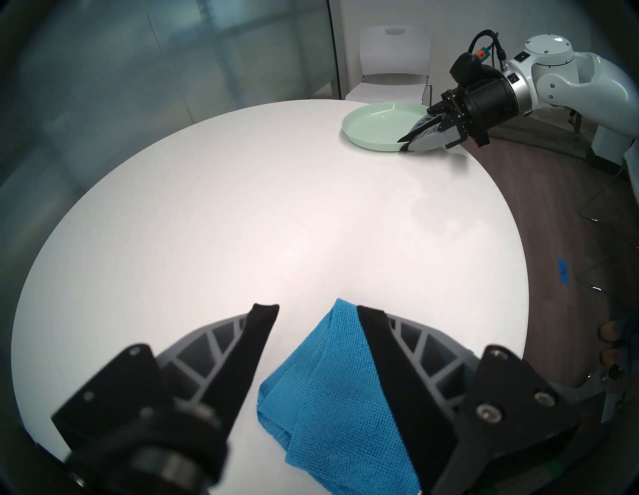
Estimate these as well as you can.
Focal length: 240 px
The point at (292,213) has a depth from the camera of 0.334 metres.
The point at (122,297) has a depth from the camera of 0.285 metres.
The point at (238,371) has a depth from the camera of 0.080 metres.
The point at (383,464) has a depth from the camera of 0.136 metres.
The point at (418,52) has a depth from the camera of 1.327 metres.
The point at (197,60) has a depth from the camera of 0.786 metres.
